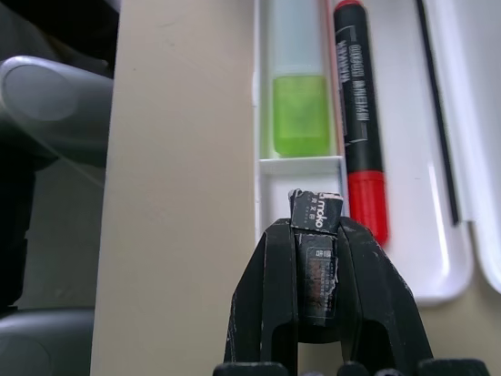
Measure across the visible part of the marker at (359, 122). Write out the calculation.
Real size ≈ 1.5 cm
Edge pixels: (342, 124), (377, 120)
Size in pixels = sqrt((377 - 342)^2 + (124 - 120)^2) = 35 px
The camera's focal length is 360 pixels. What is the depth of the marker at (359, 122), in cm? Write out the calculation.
Depth = focal length * real size / size in pixels = 360 * 1.5 / 35 = 15.4 cm
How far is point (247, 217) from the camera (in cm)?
16.6
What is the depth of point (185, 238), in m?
0.164
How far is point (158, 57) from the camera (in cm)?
19.3
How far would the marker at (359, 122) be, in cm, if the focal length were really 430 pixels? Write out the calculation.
Depth = focal length * real size / size in pixels = 430 * 1.5 / 35 = 18.4 cm
